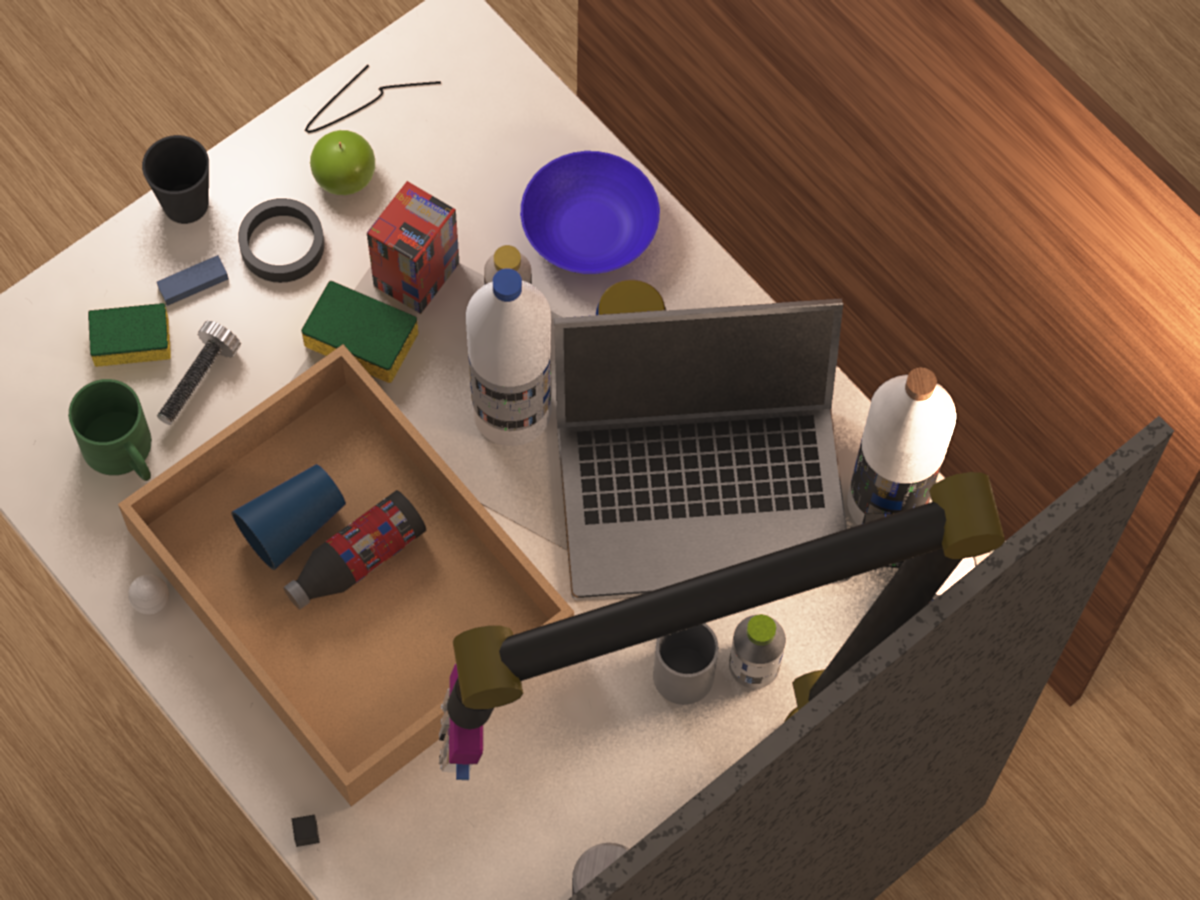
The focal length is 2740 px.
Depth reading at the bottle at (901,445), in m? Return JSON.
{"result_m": 2.77}
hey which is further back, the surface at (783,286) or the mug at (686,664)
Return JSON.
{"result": "surface at (783,286)"}
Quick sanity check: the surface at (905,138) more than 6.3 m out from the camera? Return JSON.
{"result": false}
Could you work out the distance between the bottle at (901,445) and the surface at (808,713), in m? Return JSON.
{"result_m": 0.45}
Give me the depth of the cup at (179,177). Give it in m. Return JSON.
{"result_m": 3.13}
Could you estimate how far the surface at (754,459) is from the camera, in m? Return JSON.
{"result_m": 3.01}
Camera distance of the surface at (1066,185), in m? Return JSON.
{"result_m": 2.80}
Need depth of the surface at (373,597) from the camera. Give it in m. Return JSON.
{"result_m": 2.95}
